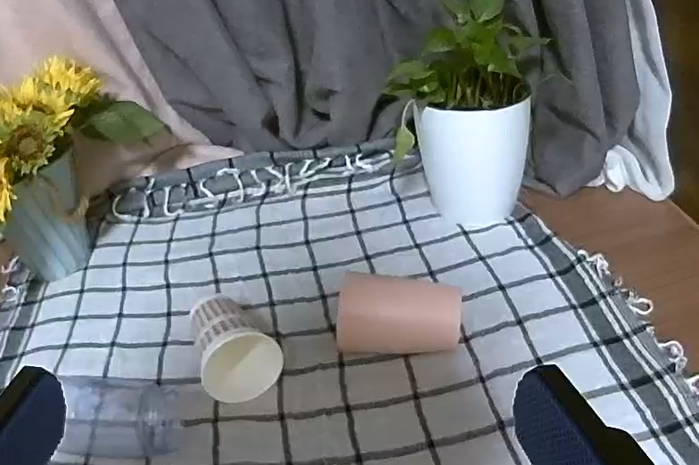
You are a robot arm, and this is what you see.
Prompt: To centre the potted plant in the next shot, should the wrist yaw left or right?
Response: Right.

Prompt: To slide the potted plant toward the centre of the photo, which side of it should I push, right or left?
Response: Right.

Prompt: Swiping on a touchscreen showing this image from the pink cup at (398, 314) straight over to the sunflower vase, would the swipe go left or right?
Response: Left.

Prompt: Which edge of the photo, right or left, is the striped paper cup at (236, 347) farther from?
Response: Right.

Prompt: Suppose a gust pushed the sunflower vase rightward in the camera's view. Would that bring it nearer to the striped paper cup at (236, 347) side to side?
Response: Yes.

